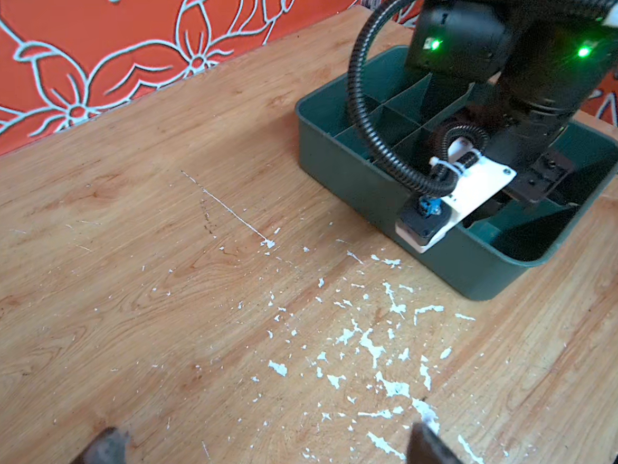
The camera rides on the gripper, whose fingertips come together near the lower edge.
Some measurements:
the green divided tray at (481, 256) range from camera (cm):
34
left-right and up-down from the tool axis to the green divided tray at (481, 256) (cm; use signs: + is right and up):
21, -7
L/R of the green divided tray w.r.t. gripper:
right
